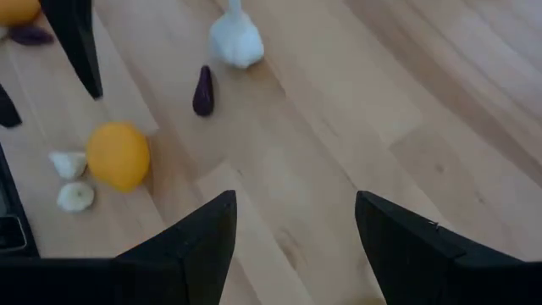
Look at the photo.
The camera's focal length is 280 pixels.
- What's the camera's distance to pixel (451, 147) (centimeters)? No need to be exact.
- ~25cm
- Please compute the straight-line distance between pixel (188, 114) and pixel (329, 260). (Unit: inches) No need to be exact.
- ~8in
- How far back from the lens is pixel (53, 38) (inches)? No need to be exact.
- ~15in
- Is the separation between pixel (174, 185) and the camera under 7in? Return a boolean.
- false
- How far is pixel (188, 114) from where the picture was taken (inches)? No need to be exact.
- ~12in
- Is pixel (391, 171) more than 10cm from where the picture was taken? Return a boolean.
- true
